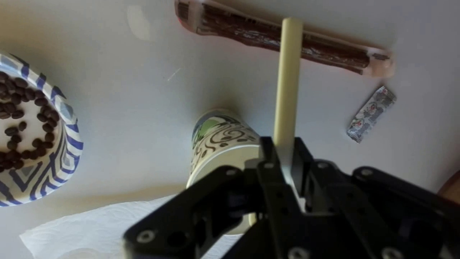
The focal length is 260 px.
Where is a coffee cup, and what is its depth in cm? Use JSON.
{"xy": [221, 138], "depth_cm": 20.2}
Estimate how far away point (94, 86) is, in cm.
25.6
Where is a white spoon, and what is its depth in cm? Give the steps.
Position in the image: (289, 75)
Edges: (276, 100), (297, 101)
Size in the image = sqrt((297 - 276)**2 + (101 - 100)**2) = 21 px
Physical size ~ 1.2 cm
Distance = focal length * physical size / size in the image = 260 * 1.2 / 21 = 14.9 cm
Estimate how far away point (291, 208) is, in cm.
9.0
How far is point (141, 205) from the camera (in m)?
0.322
